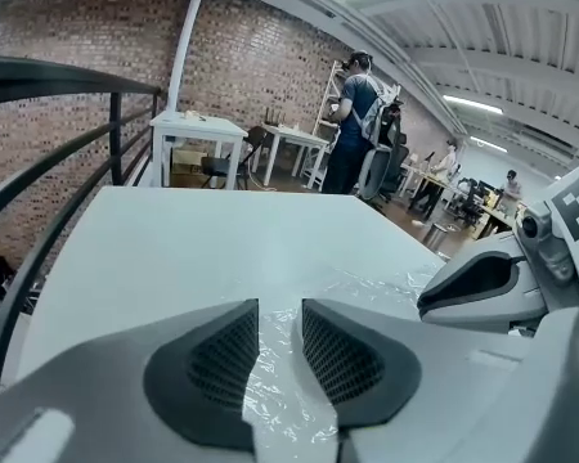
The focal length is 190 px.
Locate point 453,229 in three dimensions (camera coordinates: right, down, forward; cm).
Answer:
(363.3, 4.4, 363.5)

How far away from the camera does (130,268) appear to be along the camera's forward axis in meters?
0.17

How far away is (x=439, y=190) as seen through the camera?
3283mm

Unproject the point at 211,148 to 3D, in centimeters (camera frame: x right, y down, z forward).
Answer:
(-103.1, -108.6, 230.7)

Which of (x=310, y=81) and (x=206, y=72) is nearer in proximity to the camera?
(x=206, y=72)

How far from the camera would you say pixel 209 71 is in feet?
5.87

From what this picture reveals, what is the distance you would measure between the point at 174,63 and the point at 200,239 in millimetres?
2493

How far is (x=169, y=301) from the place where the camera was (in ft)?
0.53

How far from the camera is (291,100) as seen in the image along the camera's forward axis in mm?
2490

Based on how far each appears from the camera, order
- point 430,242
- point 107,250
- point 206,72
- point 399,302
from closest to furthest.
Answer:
point 107,250 < point 399,302 < point 206,72 < point 430,242

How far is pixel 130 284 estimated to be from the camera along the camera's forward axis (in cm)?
15.7

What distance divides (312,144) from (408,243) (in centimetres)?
244.3

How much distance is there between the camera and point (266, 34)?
177.0 cm

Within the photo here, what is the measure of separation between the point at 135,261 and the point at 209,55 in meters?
2.71

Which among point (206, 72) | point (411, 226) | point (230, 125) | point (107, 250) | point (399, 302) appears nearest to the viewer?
point (107, 250)

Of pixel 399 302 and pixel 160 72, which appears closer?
pixel 399 302

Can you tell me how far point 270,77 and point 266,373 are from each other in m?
3.00

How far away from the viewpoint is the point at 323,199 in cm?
46.8

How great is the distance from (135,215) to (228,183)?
1161 millimetres

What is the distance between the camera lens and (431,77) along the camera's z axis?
9.989 ft

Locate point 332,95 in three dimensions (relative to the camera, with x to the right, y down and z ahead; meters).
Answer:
(0.714, -2.151, 2.637)

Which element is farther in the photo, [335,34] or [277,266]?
[335,34]

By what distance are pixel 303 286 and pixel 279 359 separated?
0.09 metres
